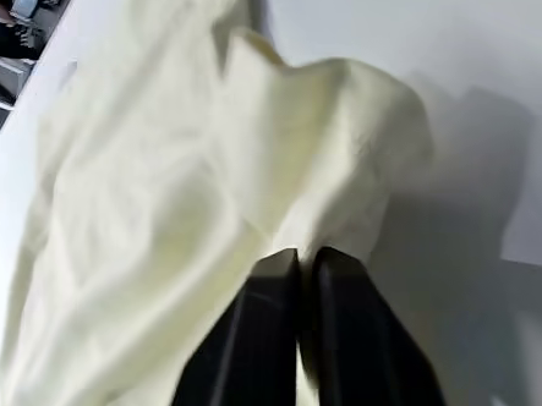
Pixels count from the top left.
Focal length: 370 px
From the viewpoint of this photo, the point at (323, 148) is 0.097 m away.
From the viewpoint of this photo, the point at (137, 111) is 0.258 m away.
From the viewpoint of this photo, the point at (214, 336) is 0.066 m away.
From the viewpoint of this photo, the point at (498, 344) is 0.083 m away.
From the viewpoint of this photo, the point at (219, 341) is 0.065 m away.
